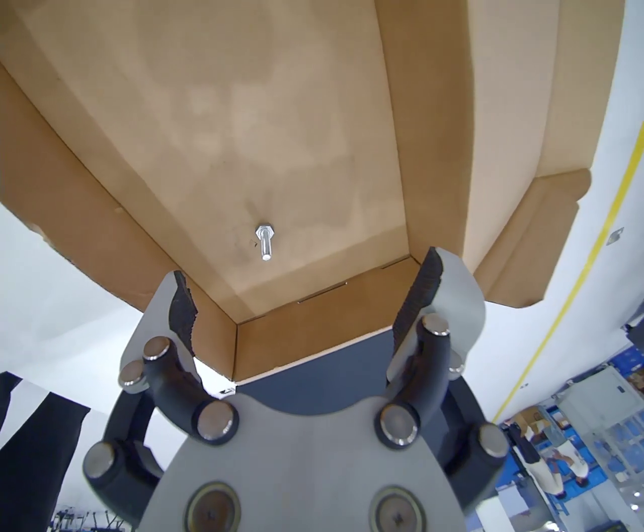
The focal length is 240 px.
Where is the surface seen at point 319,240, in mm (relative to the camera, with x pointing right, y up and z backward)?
(9, 16, -219)

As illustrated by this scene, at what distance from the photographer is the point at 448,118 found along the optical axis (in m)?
0.123

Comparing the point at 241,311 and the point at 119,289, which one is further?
the point at 241,311

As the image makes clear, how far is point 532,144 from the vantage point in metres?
0.216

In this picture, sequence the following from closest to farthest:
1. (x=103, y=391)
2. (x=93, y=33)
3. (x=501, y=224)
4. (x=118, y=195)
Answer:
(x=93, y=33), (x=118, y=195), (x=501, y=224), (x=103, y=391)

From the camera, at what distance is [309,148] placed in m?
0.171

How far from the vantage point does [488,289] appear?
19.6cm

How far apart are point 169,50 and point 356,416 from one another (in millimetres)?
189

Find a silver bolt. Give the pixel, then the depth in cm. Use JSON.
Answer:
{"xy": [264, 240], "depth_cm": 18.8}

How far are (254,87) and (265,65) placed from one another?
0.014 meters

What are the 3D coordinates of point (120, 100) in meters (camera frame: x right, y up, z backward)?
(-0.109, 0.092, -0.136)

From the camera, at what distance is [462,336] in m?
0.082

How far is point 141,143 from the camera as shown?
5.96 inches

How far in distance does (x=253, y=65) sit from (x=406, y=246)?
0.636ft

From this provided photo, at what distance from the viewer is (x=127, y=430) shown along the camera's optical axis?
0.232 ft

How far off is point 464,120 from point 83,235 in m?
0.213

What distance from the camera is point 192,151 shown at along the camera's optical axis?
160 millimetres

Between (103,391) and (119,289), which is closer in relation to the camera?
(119,289)
